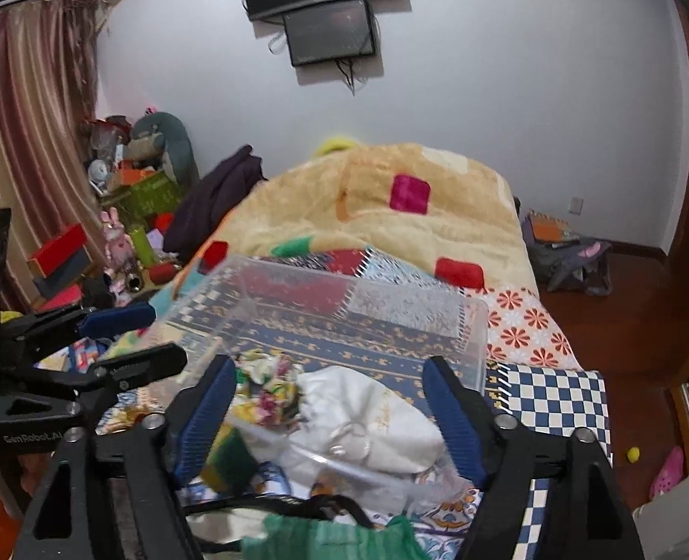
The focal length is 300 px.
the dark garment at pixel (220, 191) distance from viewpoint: 80.0 cm
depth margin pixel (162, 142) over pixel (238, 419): 120.1 cm
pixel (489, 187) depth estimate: 62.3 cm
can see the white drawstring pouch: yes
